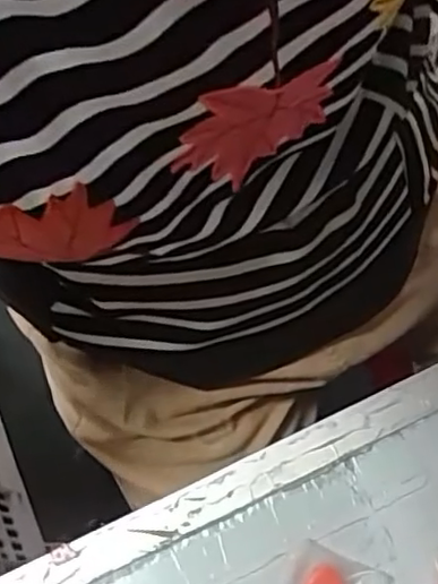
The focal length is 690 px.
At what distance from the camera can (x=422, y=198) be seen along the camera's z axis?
1.519 ft

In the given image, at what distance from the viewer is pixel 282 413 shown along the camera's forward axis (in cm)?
52.1

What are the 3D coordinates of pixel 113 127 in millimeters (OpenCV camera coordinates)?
(-35, -55, 271)

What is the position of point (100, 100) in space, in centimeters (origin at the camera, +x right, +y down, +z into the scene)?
(-3.8, -6.2, 26.4)

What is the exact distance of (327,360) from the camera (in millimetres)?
491

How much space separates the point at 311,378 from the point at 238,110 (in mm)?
250

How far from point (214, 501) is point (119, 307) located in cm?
13.2

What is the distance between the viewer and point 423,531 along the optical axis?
34.7cm

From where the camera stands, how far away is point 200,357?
19.16 inches

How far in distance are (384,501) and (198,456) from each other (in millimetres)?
167

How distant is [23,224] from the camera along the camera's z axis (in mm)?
285

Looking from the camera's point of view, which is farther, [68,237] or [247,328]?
[247,328]

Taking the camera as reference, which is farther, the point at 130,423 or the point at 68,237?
the point at 130,423

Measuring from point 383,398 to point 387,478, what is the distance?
46 mm

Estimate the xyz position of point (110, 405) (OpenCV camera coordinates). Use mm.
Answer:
(-73, 79, 478)

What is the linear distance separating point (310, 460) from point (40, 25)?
0.236m

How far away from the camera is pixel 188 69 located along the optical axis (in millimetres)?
266

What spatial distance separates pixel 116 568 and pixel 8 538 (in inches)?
26.91

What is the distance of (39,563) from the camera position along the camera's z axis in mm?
365

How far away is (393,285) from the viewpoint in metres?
0.496
